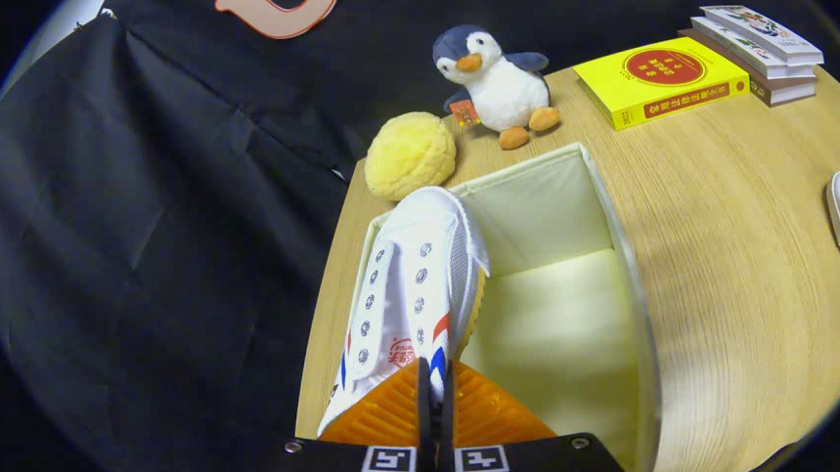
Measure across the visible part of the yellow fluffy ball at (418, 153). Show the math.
Real span ≈ 14.9 cm
Opposite edges: (364, 166), (456, 145)
Span in pixels = √((456 - 364)² + (166 - 145)²) = 94 px
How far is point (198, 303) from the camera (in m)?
0.634
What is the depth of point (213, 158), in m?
0.734
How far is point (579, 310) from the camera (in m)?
0.276
